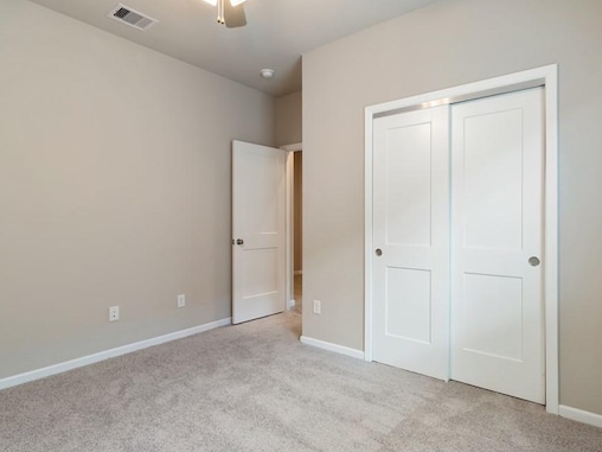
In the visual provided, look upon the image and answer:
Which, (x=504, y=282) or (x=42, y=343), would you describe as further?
(x=42, y=343)

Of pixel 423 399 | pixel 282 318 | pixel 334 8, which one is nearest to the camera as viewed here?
pixel 423 399

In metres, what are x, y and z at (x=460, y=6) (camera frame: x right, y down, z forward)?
(1.11, -1.52, 2.38)

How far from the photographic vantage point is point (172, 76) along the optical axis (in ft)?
11.5

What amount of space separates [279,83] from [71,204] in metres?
2.49

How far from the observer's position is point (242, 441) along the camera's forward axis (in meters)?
1.80

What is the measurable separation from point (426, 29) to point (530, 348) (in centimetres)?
232

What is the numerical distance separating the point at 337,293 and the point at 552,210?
5.68 ft

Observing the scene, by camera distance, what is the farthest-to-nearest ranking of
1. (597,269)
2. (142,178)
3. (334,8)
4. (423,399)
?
(142,178) > (334,8) > (423,399) > (597,269)

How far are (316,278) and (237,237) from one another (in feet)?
3.89

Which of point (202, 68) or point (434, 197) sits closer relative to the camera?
point (434, 197)

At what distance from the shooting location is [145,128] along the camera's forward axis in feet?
10.8

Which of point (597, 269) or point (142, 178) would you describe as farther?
point (142, 178)

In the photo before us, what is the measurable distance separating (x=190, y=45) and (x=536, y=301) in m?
3.43

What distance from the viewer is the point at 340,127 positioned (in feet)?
10.0

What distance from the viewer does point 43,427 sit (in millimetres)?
1989

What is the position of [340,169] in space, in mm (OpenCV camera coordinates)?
(354, -498, 3049)

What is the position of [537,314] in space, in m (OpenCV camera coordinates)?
(1.48, 0.56, 2.11)

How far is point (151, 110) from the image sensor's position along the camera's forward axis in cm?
333

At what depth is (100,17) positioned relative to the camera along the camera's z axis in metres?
2.80

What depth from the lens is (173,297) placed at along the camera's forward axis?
3497 mm

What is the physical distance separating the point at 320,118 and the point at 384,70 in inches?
27.4

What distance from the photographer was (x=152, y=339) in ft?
10.9
